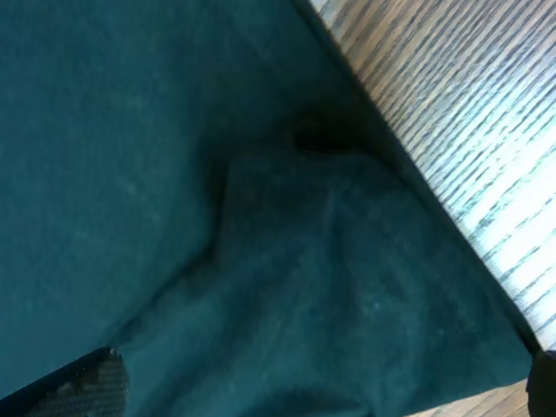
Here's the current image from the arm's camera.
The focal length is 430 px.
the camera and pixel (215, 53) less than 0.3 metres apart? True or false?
True
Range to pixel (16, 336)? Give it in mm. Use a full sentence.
The z-distance from the camera to pixel (16, 336) is 203 millimetres.
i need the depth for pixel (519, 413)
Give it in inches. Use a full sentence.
Pixel (519, 413) lies at roughly 7.5 inches from the camera.
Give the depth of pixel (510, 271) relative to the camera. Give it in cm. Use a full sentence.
The estimated depth of pixel (510, 271) from the camera is 15.4 centimetres.
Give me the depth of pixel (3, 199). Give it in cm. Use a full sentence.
Pixel (3, 199) is at a depth of 16.9 centimetres.
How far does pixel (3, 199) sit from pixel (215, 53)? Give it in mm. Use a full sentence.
The segment joining pixel (215, 53) and pixel (3, 199) has a length of 100 millimetres.
